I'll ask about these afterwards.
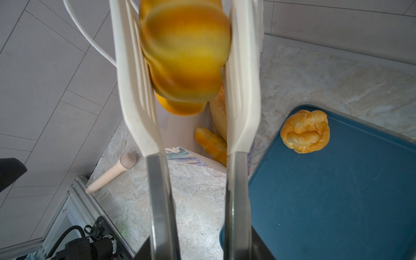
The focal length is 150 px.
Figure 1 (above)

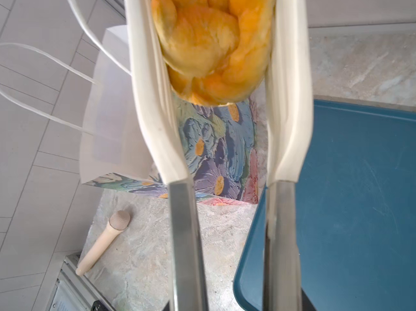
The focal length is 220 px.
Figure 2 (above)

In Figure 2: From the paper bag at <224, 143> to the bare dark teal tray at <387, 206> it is two hundred fifty-nine millimetres.
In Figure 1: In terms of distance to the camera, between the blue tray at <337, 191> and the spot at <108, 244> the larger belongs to the spot at <108, 244>.
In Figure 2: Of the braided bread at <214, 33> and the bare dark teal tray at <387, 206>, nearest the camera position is the braided bread.
